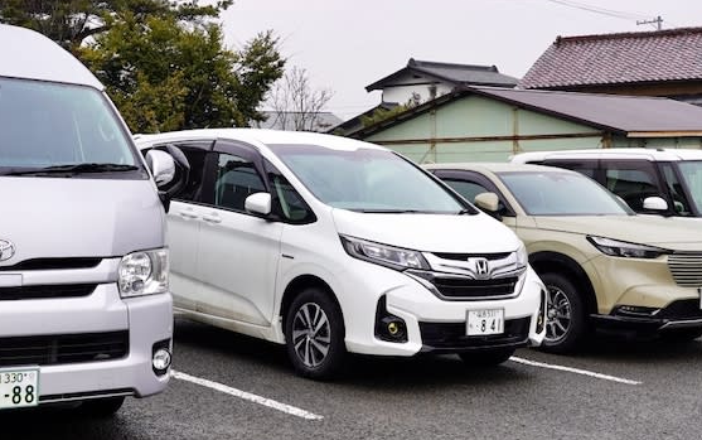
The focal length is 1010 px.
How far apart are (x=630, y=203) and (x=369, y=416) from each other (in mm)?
5385

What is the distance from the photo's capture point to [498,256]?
6.71 m

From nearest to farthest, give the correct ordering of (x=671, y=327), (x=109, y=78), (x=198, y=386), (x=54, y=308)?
1. (x=54, y=308)
2. (x=198, y=386)
3. (x=671, y=327)
4. (x=109, y=78)

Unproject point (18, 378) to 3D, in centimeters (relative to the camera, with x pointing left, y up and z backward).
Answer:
(140, -67, -423)

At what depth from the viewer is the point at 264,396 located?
630 centimetres

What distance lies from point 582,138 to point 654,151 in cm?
884

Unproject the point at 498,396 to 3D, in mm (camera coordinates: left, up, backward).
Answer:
(-954, -1143, -6562)

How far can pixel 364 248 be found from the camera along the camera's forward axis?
651 centimetres

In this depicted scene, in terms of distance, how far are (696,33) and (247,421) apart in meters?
29.4

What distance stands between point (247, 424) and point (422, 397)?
1.35 metres

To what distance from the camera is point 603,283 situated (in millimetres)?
7953

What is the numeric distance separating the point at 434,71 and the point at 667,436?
41278 mm

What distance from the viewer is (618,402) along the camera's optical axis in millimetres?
6462

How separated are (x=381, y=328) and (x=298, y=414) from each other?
0.83 m

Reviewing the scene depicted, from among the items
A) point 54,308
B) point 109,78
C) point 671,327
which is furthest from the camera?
point 109,78

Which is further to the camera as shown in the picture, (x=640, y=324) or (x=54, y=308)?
(x=640, y=324)

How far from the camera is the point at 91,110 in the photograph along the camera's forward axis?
544cm

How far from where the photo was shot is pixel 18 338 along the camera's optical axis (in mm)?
4221

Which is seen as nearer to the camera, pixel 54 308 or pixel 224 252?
pixel 54 308

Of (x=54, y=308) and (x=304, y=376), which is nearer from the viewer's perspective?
(x=54, y=308)

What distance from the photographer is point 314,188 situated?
7082 millimetres

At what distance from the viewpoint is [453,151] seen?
21.6 meters

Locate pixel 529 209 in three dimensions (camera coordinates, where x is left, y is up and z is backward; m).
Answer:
(-1.55, 0.09, -8.76)
